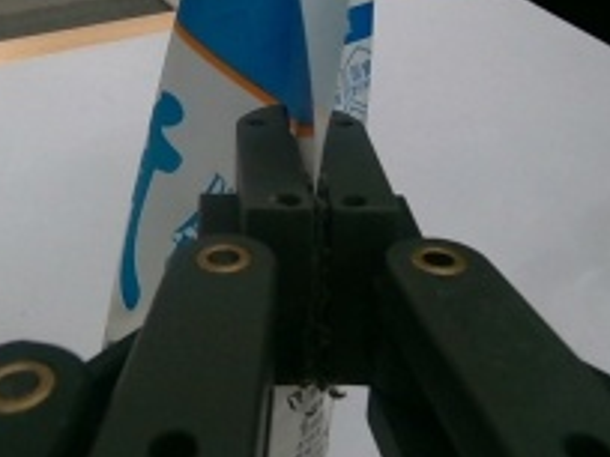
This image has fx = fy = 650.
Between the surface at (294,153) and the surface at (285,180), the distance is 11mm.
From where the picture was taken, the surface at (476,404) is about 58mm away.
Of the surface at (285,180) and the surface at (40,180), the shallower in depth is the surface at (285,180).
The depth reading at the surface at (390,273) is 77mm.
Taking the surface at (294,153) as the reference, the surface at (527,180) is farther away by 281mm.
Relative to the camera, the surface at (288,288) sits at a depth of 87mm.
